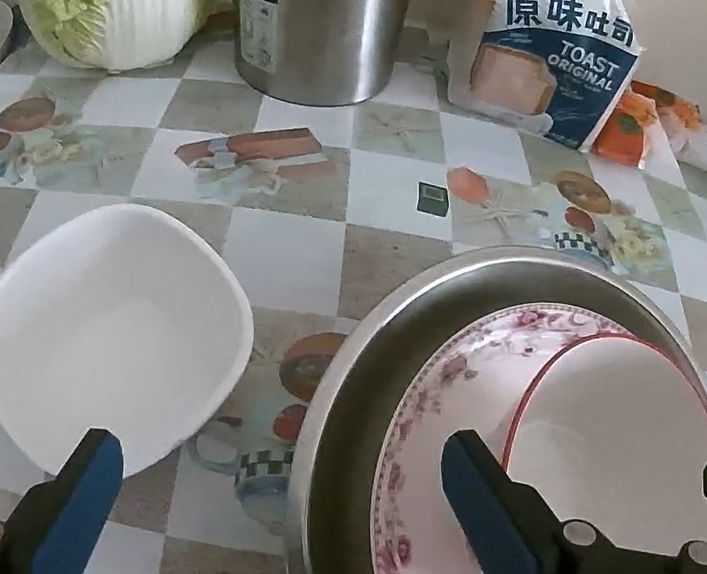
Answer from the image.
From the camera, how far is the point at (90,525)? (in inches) 3.0 in.
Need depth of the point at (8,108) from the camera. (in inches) 11.2 in.
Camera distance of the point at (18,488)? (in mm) 175 mm.
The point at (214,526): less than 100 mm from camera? No.
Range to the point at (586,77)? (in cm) 29.1 cm.
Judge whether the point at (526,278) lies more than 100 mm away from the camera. Yes.
